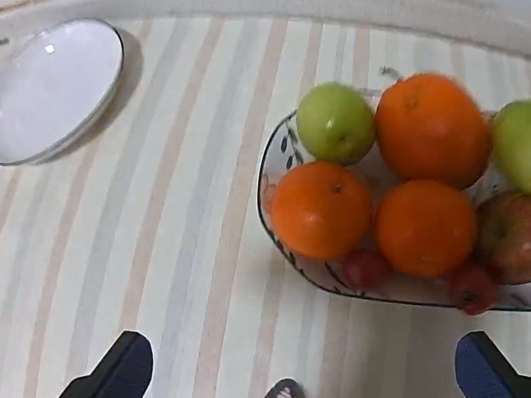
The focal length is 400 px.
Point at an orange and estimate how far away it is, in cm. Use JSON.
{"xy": [422, 221], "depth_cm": 21.4}
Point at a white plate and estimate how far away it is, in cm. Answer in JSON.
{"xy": [49, 93], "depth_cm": 32.0}
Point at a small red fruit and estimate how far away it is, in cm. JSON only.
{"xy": [472, 285], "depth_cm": 21.2}
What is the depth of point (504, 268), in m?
0.214
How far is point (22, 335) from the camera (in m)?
0.247
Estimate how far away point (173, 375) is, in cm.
24.2
